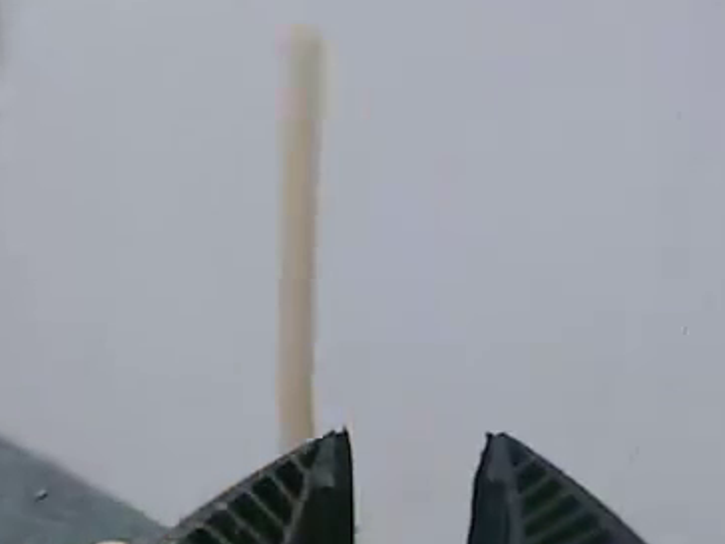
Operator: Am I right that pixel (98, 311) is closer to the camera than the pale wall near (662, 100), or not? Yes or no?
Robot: no
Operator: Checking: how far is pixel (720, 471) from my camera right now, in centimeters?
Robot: 32.1 centimeters
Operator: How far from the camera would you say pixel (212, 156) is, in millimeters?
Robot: 419 millimeters
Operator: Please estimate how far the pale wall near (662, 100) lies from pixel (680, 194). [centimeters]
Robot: 3.3 centimeters
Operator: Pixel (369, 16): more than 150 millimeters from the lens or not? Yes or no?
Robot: yes
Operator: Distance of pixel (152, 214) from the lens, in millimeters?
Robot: 445 millimeters
